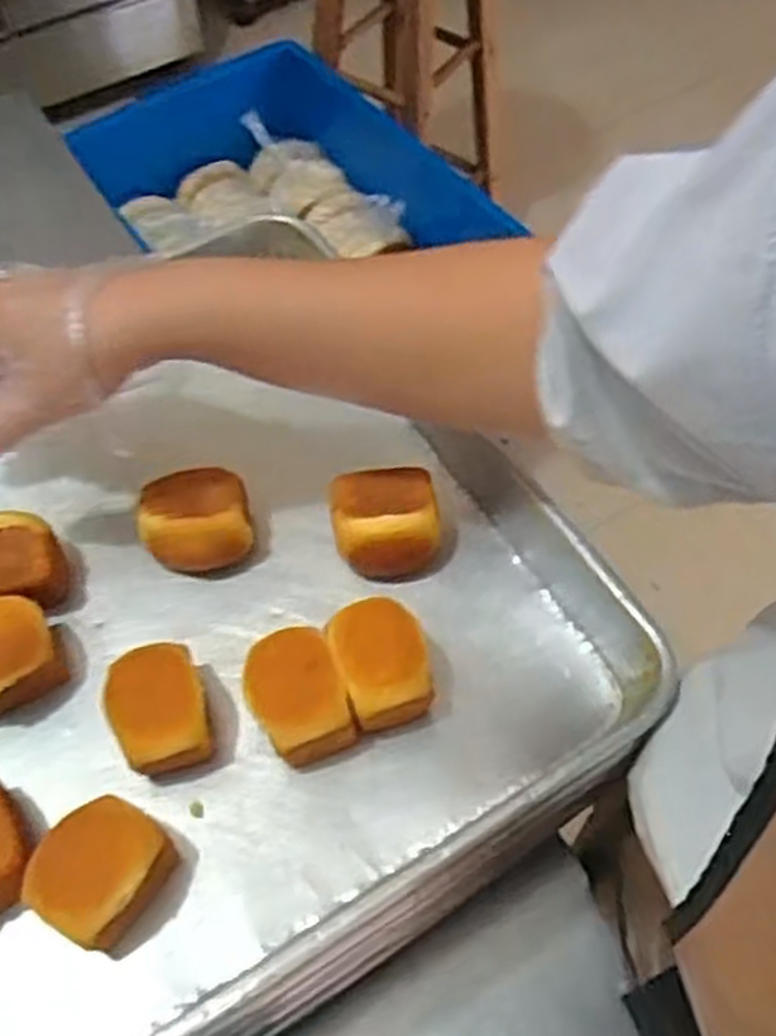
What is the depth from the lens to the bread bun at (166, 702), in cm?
47.0
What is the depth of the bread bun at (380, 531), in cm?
52.2
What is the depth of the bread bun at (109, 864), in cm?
42.8
